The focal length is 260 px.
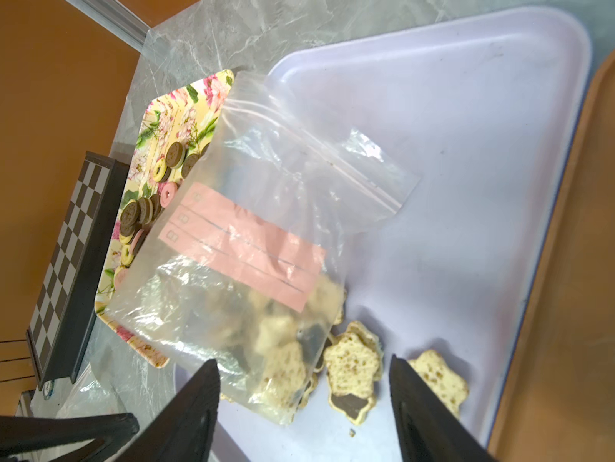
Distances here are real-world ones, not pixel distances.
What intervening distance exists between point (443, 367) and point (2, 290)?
0.712 metres

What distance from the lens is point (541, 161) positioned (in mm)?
126

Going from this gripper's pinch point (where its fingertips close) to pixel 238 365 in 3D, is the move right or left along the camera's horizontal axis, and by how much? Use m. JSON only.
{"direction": "left", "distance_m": 0.038}

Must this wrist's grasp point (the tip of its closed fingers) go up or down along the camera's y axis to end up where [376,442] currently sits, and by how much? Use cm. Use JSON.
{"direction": "down", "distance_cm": 6.0}

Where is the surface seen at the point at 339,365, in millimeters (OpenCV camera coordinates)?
(18, 70, 147)

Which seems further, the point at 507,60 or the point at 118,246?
the point at 118,246

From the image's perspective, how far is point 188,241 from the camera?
0.137 m

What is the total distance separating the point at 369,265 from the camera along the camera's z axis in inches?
6.52

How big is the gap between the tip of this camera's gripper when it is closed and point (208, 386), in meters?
0.034

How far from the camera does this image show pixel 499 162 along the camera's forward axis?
136 mm

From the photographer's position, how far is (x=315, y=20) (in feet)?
0.786

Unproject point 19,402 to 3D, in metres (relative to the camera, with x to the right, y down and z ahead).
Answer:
(-0.569, 0.315, 0.509)

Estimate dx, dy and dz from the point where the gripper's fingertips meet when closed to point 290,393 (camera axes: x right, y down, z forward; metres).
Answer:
(-0.010, 0.039, 0.056)

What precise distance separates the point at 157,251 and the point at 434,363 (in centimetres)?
15.4

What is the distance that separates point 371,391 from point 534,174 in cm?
13.0

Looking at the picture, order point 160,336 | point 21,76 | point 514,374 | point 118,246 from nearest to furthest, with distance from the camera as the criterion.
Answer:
point 514,374, point 160,336, point 118,246, point 21,76

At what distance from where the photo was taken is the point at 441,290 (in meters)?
0.141

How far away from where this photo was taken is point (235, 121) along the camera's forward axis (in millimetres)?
155

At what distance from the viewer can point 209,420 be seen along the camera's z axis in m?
0.087

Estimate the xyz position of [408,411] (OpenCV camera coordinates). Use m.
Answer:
(0.031, 0.052, 0.081)

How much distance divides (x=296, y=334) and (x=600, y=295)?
139mm

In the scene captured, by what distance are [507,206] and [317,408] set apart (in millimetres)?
155

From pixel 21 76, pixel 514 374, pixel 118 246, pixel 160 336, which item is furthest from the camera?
pixel 21 76

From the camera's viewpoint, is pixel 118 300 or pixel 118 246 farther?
pixel 118 246

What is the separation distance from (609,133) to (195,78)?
406 millimetres

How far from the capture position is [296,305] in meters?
0.149

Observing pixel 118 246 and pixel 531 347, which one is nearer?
pixel 531 347
